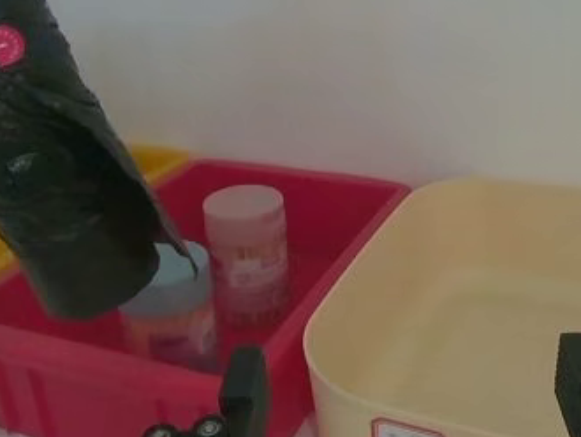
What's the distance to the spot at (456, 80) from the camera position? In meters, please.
0.45

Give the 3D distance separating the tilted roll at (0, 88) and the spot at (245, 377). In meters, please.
0.11

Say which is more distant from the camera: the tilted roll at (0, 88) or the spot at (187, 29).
spot at (187, 29)

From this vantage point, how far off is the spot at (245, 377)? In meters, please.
0.16

